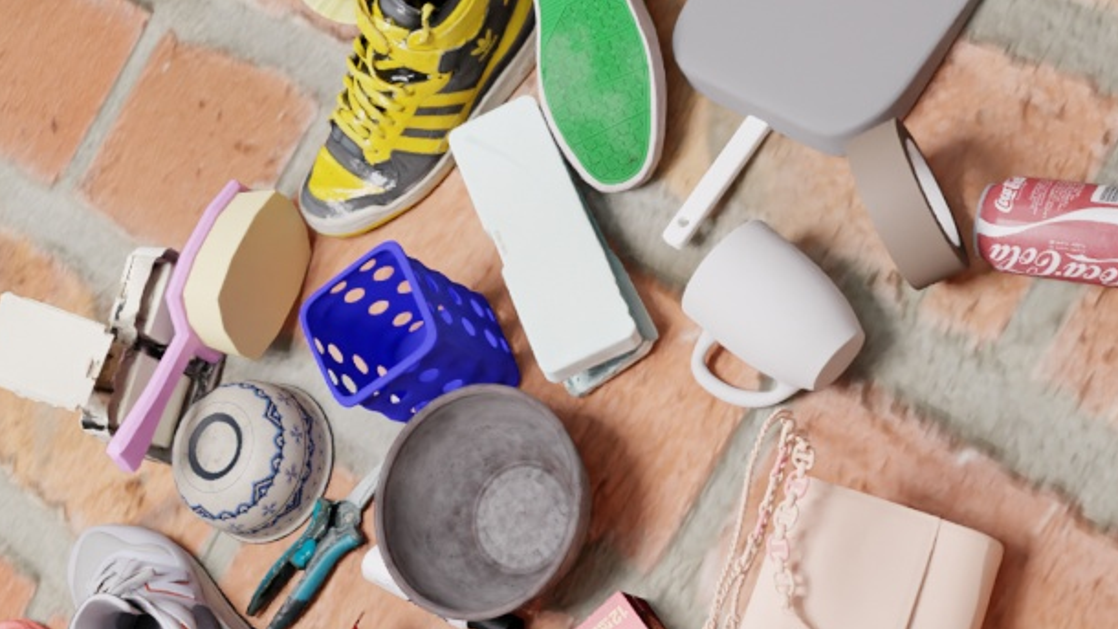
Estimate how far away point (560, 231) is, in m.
1.049
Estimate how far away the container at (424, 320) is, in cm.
108.1
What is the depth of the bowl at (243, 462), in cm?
116.9
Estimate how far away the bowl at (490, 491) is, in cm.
104.5
